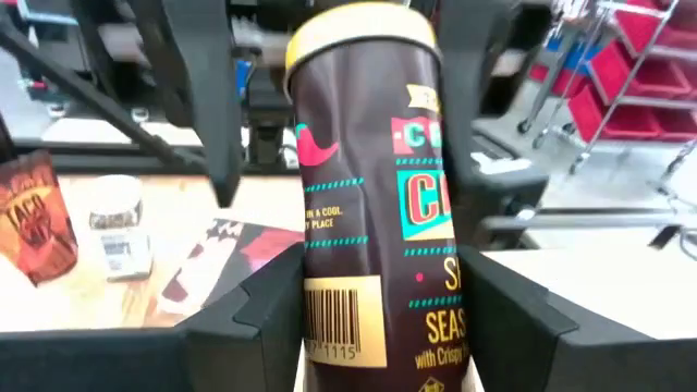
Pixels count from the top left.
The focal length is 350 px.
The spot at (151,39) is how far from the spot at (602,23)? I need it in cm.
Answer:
330.5
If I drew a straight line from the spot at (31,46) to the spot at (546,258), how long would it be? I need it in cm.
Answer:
61.4
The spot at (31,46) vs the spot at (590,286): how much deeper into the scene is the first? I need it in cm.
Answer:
16.1
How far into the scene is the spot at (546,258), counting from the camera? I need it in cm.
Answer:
28.6
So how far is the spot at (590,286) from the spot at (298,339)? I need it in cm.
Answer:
26.9
